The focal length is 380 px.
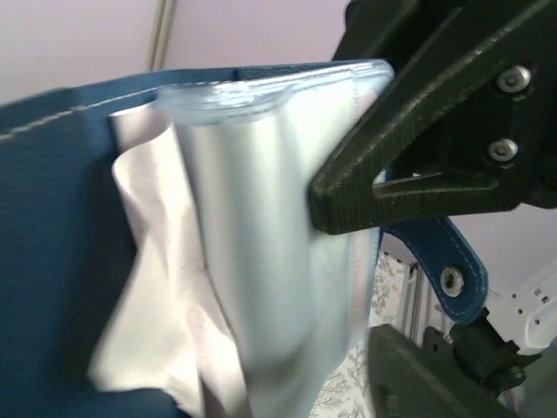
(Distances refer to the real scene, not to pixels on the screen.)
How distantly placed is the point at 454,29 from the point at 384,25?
22mm

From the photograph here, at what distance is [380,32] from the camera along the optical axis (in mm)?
112

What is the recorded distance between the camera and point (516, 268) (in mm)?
772

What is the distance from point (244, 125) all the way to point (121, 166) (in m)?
0.023

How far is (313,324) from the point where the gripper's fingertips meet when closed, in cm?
1.7

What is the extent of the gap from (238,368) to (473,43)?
96mm

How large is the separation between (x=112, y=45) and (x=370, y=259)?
2.476 ft

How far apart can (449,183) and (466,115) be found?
2.1 centimetres

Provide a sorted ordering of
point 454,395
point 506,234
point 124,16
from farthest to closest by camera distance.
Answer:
point 506,234
point 124,16
point 454,395

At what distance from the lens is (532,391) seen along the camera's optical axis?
24.66 inches

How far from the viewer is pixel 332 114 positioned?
0.293ft

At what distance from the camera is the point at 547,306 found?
42.7cm

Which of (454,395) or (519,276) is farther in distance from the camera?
(519,276)

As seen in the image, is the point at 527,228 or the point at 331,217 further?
the point at 527,228

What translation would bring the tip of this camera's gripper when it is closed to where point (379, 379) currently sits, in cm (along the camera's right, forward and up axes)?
(2.9, -0.3, -0.7)

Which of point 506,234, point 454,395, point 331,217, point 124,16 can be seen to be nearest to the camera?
point 454,395

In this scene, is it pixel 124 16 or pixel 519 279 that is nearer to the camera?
pixel 124 16

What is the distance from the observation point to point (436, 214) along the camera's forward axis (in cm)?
11.5

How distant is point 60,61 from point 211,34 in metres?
0.302

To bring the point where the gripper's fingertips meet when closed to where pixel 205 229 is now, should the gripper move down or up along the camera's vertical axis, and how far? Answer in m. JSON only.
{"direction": "up", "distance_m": 0.030}

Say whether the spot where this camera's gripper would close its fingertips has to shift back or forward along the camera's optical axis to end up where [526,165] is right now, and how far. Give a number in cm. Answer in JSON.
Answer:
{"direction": "forward", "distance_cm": 2.5}

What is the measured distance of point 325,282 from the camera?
10.5cm

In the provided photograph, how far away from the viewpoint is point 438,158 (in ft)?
0.414

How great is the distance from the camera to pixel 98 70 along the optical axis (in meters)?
0.706

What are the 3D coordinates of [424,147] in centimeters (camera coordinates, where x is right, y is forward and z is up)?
(4.8, 12.8, 2.0)

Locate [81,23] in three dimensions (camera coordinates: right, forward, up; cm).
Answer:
(-33.4, 61.0, 31.3)

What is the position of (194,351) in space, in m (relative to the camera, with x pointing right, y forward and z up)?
(-0.018, 0.079, -0.030)
